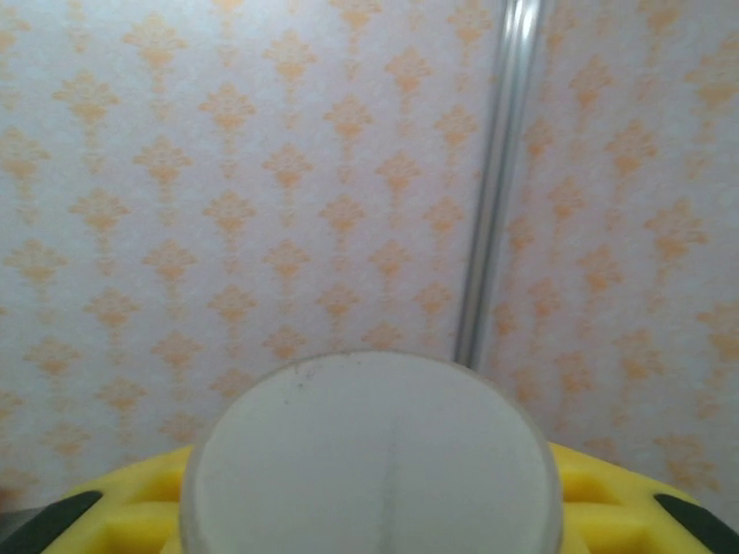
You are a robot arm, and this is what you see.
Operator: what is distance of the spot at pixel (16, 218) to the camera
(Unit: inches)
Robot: 19.5 inches
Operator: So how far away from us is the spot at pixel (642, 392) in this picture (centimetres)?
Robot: 41.4 centimetres
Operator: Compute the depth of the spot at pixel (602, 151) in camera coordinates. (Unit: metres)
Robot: 0.453 metres
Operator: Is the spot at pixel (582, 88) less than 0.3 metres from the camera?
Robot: no
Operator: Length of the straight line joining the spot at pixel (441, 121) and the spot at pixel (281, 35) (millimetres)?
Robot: 218 millimetres
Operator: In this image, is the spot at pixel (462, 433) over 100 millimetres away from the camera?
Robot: no
